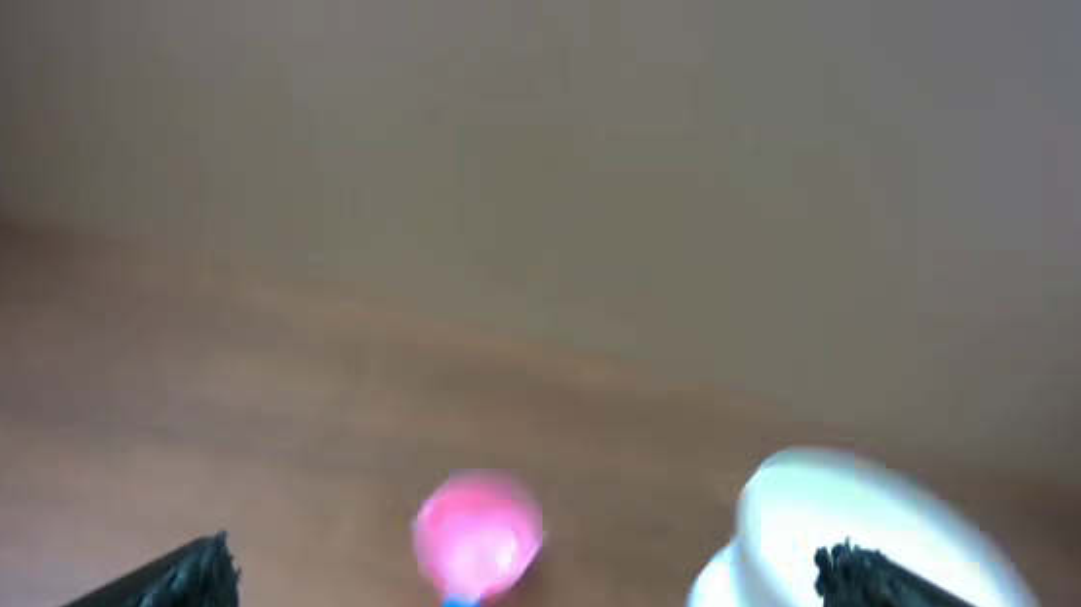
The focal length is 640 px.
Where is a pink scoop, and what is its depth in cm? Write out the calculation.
Pixel: (479, 520)
Endpoints: (435, 494), (518, 577)
Span in the image = √((518 - 435)² + (577 - 494)²) = 117 px
Physical span ≈ 7.3 cm
Depth = focal length · physical span / span in the image = 640 · 7.3 / 117 = 39.9 cm
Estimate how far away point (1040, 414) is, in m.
0.704
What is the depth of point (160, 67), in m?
0.559
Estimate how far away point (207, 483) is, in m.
0.412
